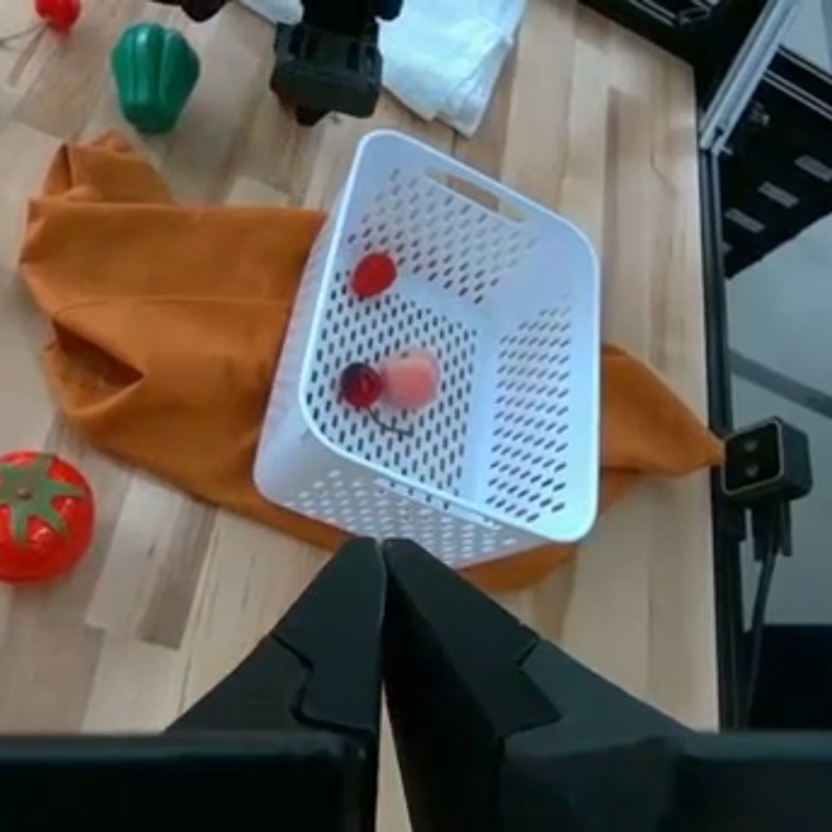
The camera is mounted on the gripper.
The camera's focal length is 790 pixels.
Which way, left or right, should a helper shove the tomato at (30, 506), as seen by the camera, so the gap between it and the gripper shrinks?
right
If this photo were flipped horizontally, would the tomato at (30, 506) appear on the right or left side of the gripper?
right
If the gripper's shell got scuffed by the green pepper at (153, 56), which side, right or left in the camera's view, would the scuff least likely be on?
right
